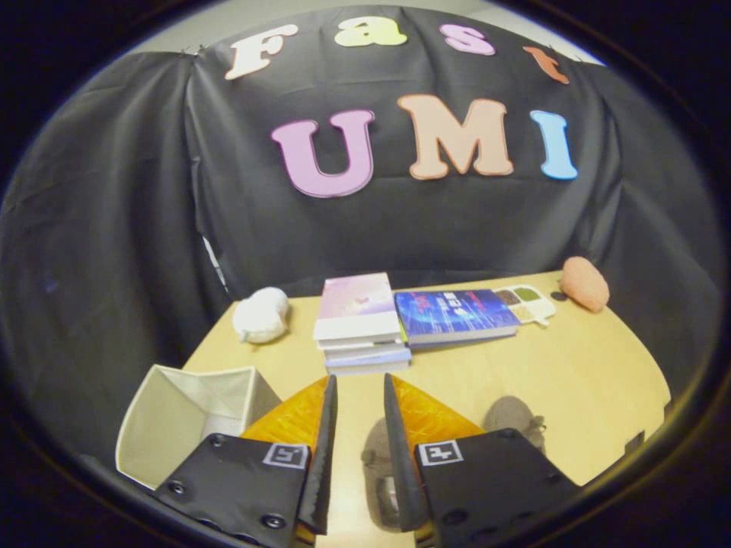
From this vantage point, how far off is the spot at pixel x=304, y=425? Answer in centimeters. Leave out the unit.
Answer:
8.2
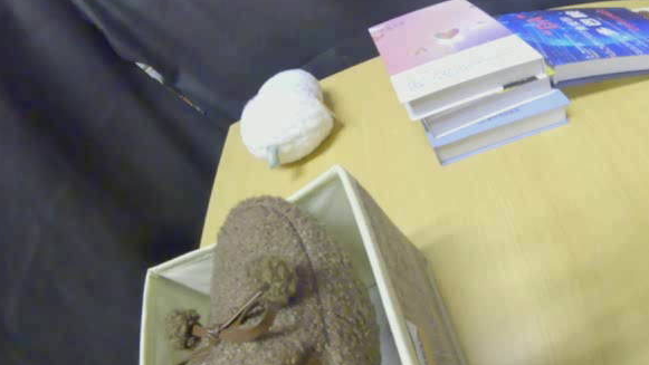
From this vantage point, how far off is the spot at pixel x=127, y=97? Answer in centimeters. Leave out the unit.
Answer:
66.3
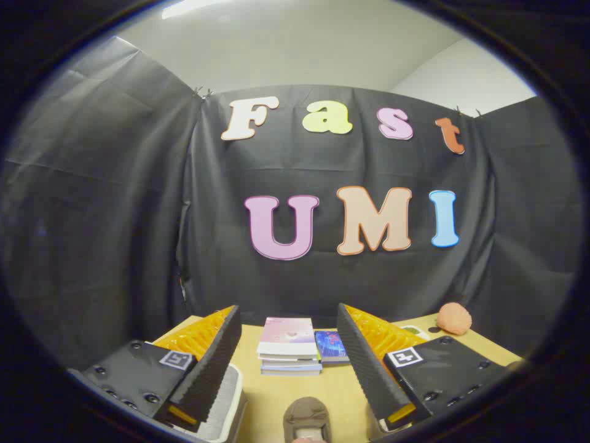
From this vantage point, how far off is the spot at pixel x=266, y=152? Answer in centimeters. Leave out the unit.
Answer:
87.7
